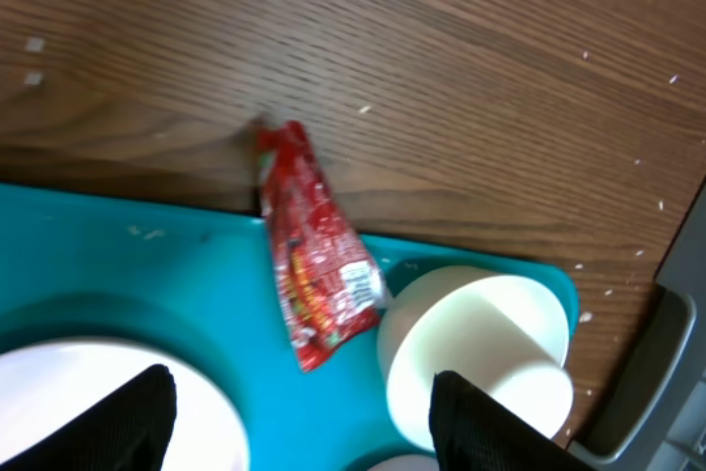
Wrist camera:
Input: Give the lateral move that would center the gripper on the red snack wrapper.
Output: Probably 0.5 inches right.
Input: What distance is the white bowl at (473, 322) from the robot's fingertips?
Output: I estimate 6.5 inches.
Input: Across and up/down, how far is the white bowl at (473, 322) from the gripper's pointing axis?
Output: You'd move 3.7 inches right and 2.8 inches down.
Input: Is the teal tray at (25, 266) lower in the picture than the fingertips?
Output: No.
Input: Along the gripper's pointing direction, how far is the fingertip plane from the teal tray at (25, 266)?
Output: Something like 4.6 inches.
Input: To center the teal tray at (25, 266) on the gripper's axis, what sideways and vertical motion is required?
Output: You'd move 5.6 inches left and 1.5 inches down.
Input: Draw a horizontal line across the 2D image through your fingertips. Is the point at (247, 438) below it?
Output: Yes.
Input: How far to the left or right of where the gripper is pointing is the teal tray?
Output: 5.6 inches left, approximately.
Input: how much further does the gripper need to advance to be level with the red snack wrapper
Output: About 4.7 inches.
